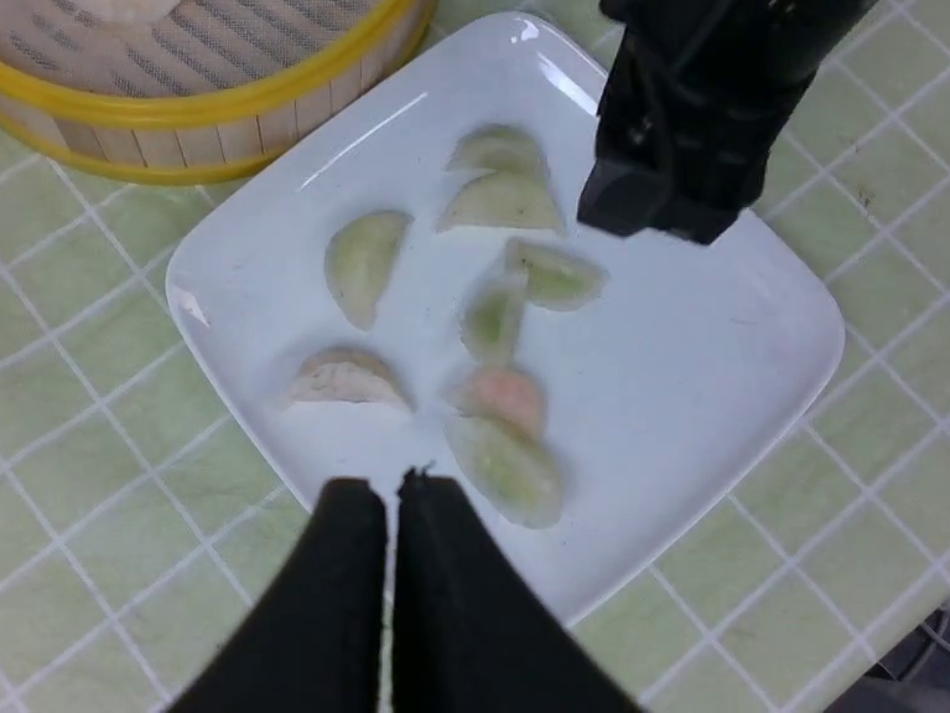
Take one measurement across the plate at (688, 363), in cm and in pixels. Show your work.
Real size ≈ 23.6 cm
Edge pixels: (315, 131), (688, 527)
Size in the image = √((688 - 315)² + (527 - 131)²) = 544 px
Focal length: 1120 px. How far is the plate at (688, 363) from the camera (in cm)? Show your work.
Distance = focal length × real size / size in the image = 1120 × 23.6 / 544 = 48.6 cm
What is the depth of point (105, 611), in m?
0.459
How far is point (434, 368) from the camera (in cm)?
49.2
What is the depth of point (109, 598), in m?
0.461
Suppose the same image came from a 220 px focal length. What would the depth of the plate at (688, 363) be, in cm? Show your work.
Distance = focal length × real size / size in the image = 220 × 23.6 / 544 = 9.5 cm
